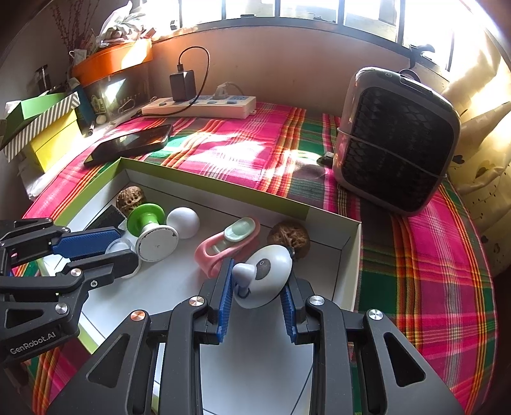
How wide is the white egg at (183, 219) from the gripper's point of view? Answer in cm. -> 2.5 centimeters
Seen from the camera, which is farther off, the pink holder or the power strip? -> the power strip
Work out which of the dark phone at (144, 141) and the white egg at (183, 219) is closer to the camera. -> the white egg
